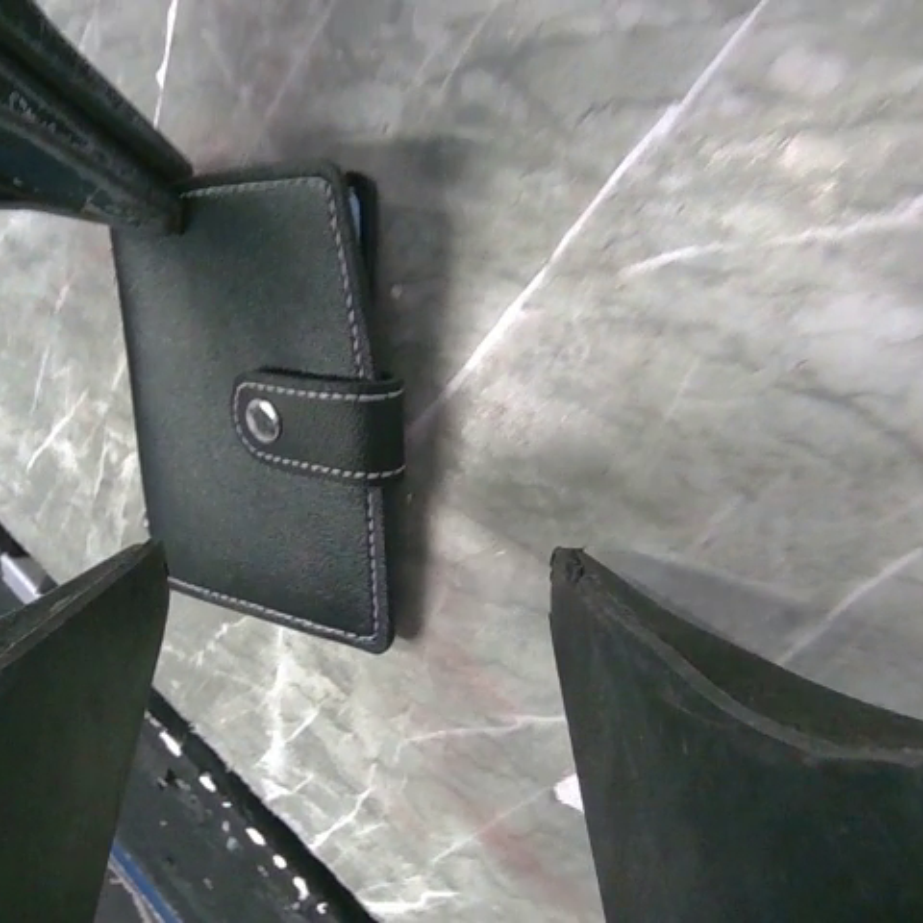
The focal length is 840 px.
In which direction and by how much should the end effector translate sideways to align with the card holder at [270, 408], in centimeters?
1.9cm left
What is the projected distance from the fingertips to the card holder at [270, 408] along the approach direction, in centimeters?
4.0cm
